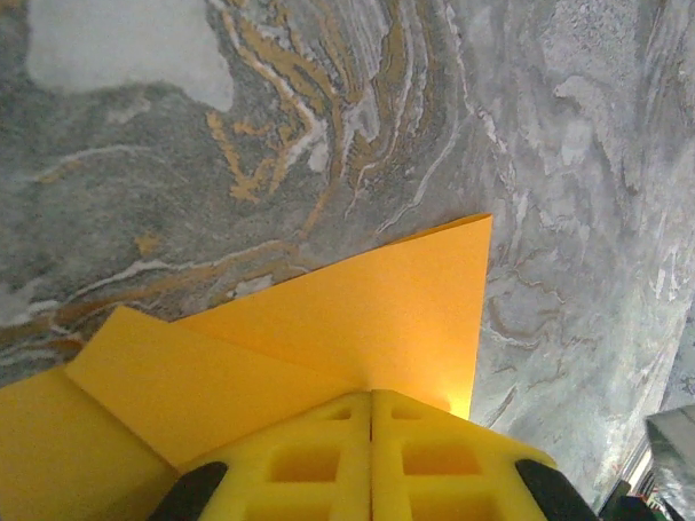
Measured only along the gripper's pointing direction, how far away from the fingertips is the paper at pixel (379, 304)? Approx. 0.5 cm
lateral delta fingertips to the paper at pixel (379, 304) Right by 0.2 cm
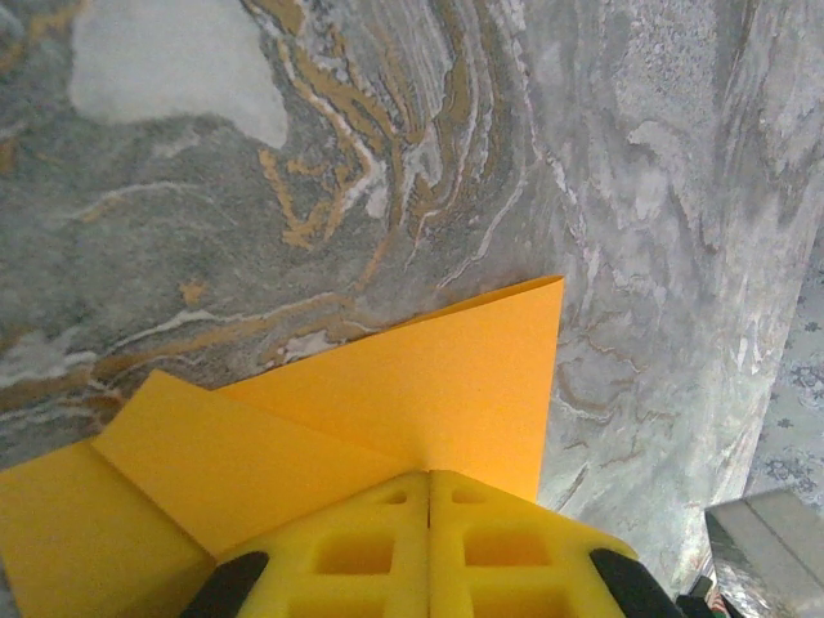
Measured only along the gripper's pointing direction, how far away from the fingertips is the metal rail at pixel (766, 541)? Approx. 2.0 cm
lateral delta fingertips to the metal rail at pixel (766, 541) Right by 8.6 cm
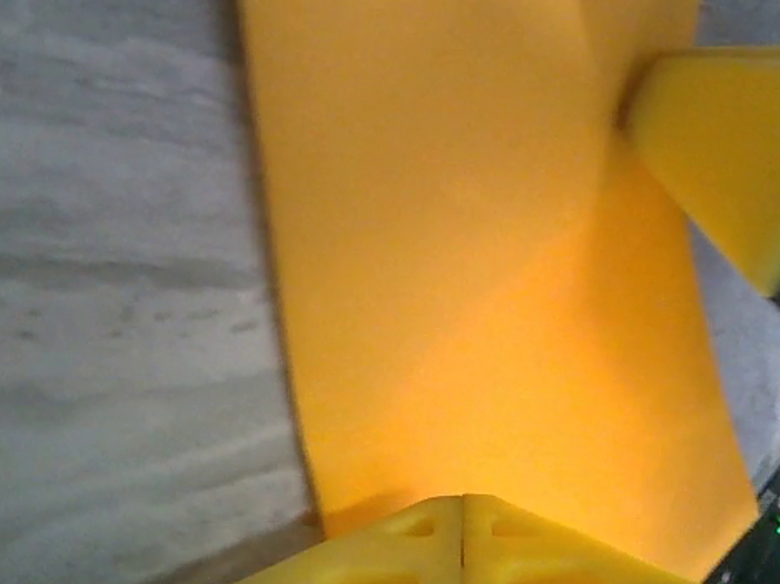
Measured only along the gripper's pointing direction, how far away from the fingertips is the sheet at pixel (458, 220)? Approx. 1.8 cm
